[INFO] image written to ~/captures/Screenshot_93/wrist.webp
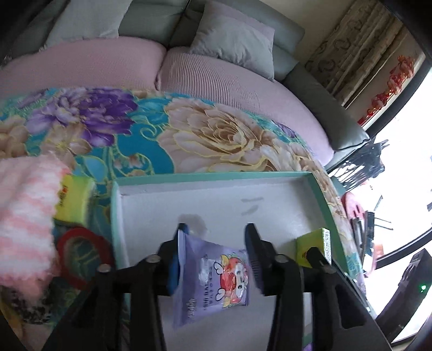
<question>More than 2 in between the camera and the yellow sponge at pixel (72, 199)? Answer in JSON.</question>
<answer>{"answer": true}</answer>
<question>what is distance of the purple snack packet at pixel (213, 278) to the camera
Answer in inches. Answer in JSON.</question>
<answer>{"answer_in": 3.6}</answer>
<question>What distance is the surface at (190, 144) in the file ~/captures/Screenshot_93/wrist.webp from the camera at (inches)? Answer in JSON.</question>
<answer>{"answer_in": 8.6}</answer>
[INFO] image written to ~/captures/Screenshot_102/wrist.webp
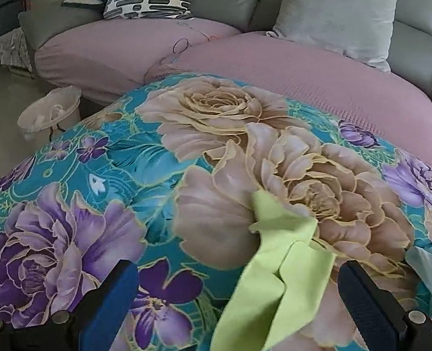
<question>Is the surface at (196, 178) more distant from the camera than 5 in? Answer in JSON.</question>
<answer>{"answer": true}</answer>
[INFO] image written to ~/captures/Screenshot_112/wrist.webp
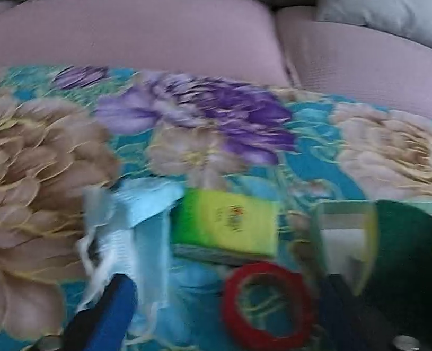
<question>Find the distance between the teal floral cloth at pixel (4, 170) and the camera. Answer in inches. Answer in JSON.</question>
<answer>{"answer_in": 9.4}</answer>
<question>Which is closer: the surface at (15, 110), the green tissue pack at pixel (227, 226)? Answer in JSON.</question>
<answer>{"answer": "green tissue pack at pixel (227, 226)"}</answer>
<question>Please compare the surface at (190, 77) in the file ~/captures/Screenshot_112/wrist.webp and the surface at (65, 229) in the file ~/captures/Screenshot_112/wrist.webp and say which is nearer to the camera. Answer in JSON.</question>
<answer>{"answer": "surface at (65, 229) in the file ~/captures/Screenshot_112/wrist.webp"}</answer>
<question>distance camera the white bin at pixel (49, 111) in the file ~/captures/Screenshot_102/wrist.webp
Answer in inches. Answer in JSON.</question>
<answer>{"answer_in": 29.6}</answer>
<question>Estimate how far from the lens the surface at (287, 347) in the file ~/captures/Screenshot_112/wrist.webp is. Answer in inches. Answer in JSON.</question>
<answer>{"answer_in": 6.1}</answer>
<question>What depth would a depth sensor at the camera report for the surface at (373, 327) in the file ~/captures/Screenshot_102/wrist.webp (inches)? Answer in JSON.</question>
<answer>{"answer_in": 2.7}</answer>
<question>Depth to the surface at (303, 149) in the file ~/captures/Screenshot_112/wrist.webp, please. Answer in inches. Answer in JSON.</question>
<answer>{"answer_in": 11.6}</answer>
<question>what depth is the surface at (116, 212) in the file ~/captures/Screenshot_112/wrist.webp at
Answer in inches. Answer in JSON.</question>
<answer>{"answer_in": 6.1}</answer>
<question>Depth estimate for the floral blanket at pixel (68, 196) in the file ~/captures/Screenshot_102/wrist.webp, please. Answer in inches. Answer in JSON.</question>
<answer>{"answer_in": 9.5}</answer>
